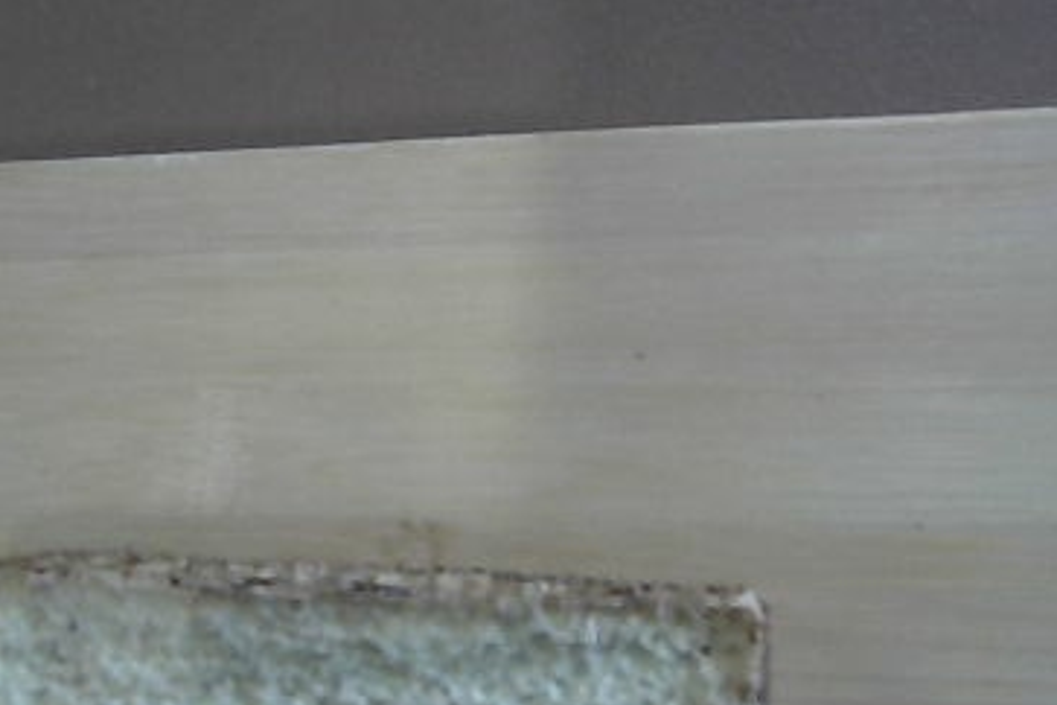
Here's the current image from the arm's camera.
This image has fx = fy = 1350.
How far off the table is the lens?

The lens's height over the table is 7.6 inches.

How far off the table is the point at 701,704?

Relative to the table, the height of the point at 701,704 is 0.7 inches.

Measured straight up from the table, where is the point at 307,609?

Measured up from the table, the point at 307,609 is at 0.6 inches.

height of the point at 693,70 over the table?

Relative to the table, the height of the point at 693,70 is 0.0 inches.

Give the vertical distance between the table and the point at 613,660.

Relative to the table, the height of the point at 613,660 is 0.7 inches.

